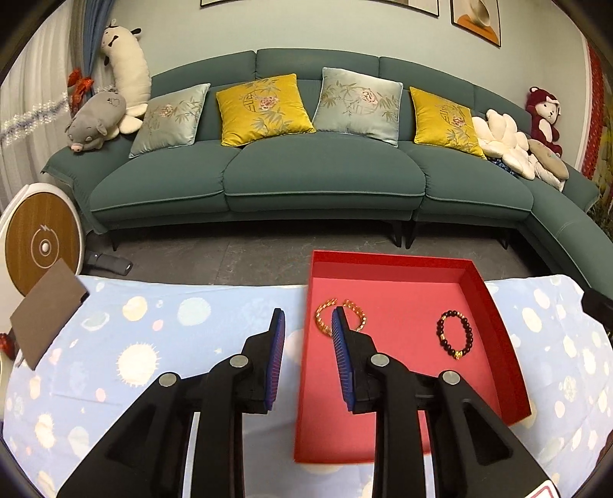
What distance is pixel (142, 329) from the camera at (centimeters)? 25.2 centimeters
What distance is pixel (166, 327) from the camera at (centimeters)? 25.9 centimeters
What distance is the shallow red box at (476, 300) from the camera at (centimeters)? 27.0 centimeters
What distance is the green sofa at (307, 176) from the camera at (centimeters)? 72.4 centimeters
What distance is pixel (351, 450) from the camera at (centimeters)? 16.3 centimeters
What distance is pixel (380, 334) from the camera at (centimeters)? 26.3 centimeters
